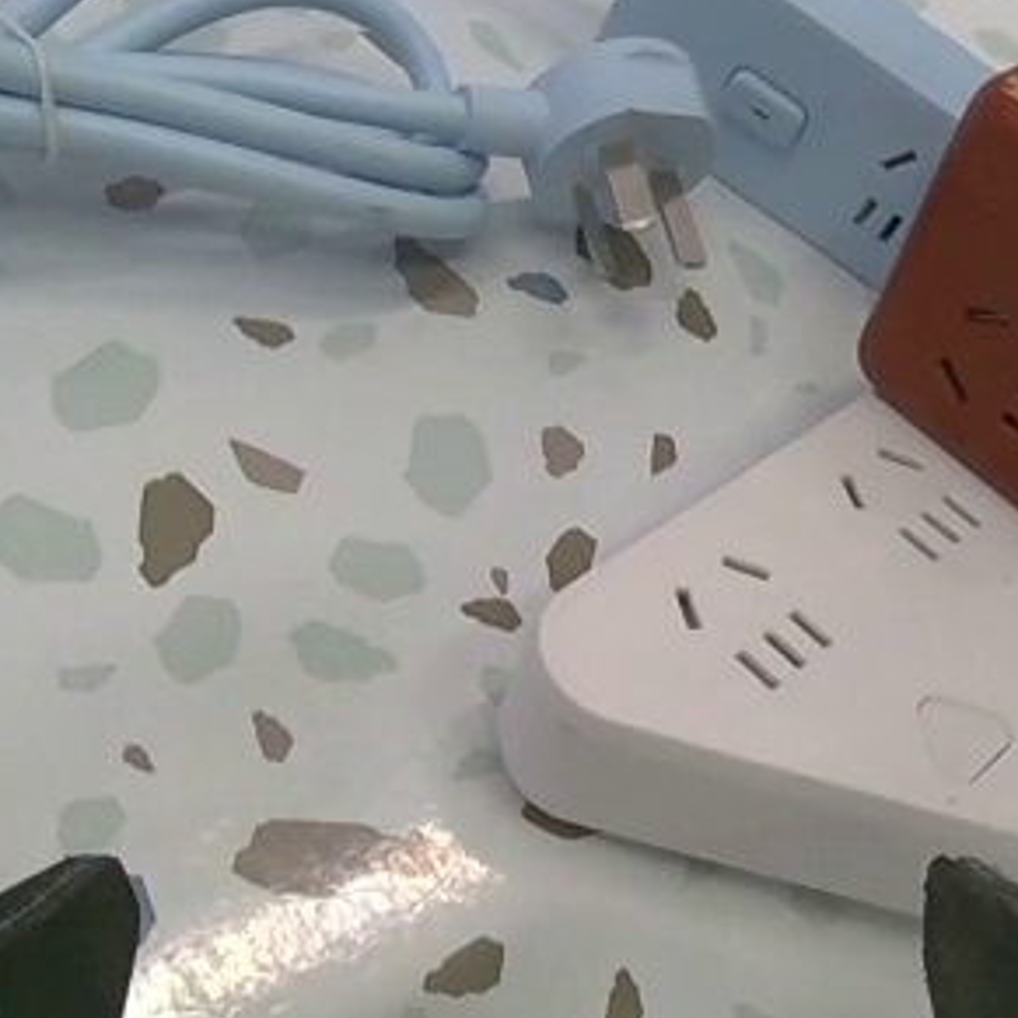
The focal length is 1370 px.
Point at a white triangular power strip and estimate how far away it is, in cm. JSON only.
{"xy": [844, 676], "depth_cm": 20.5}
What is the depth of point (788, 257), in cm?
29.3
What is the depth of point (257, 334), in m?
0.239
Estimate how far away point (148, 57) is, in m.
0.213
